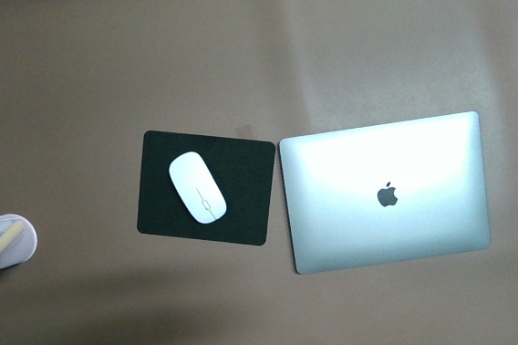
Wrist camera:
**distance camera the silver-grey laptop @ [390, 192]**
54.1 cm

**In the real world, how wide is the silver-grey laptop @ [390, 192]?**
20.8 cm

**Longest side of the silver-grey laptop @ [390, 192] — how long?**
30.2 cm

